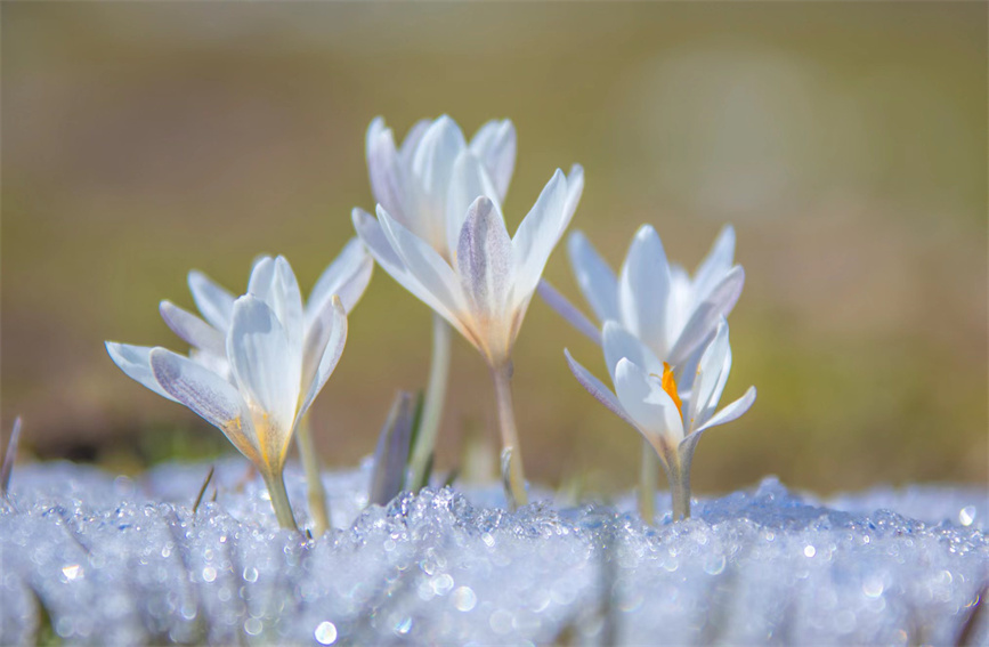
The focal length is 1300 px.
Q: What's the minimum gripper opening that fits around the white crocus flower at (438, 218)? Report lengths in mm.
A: Edge to edge, the white crocus flower at (438, 218) spans 28 millimetres.
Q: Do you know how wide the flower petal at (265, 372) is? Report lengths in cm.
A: The width across the flower petal at (265, 372) works out to 1.3 centimetres.
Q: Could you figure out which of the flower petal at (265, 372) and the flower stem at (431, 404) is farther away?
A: Given the flower petal at (265, 372) and the flower stem at (431, 404), the farther one from the lens is the flower stem.
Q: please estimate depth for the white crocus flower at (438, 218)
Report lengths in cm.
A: From where the picture was taken, the white crocus flower at (438, 218) is about 29.9 centimetres away.
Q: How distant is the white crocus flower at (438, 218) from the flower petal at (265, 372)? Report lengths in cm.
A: The distance from the flower petal at (265, 372) to the white crocus flower at (438, 218) is 6.1 centimetres.
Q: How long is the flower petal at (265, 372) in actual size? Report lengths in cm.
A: Measured along its longest side, the flower petal at (265, 372) is about 3.4 centimetres.
